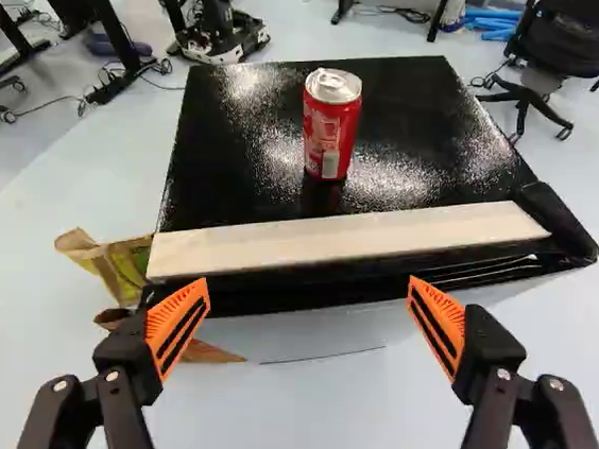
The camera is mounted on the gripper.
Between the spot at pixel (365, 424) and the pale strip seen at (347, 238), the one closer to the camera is the pale strip seen at (347, 238).
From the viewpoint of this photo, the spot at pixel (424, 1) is 2.32 m away.
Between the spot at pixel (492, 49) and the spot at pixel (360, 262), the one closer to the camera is the spot at pixel (360, 262).
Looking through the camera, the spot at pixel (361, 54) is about 2.08 m away.
